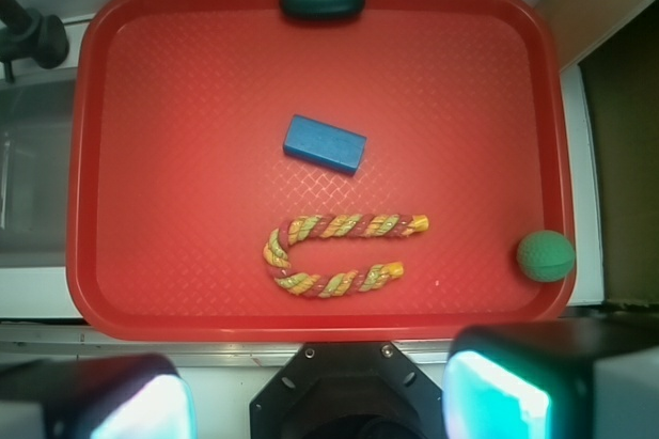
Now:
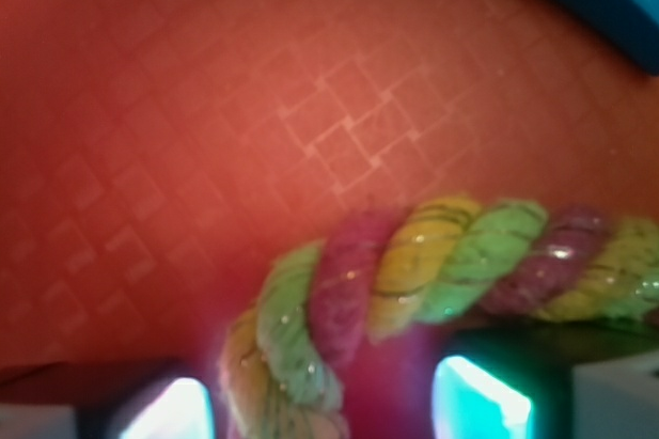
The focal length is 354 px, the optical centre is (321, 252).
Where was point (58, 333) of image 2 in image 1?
[223, 260]
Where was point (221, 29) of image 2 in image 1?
[250, 187]
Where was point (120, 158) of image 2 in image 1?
[233, 219]
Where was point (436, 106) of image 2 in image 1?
[299, 196]
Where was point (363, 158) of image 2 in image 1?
[285, 210]
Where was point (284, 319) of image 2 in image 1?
[273, 242]
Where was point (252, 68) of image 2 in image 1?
[258, 195]
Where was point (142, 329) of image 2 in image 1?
[243, 255]
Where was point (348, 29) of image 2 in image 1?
[278, 183]
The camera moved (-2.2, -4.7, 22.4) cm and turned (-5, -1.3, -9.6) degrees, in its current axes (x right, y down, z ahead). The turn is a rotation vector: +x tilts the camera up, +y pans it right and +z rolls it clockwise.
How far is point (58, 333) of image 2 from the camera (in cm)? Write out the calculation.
Same point in image 1: (223, 260)
Lens distortion: too large to triangulate
Depth ≈ 6.3 cm
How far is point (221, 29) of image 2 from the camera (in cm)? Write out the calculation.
Same point in image 1: (250, 187)
Lens distortion: too large to triangulate
Depth ≈ 6.1 cm
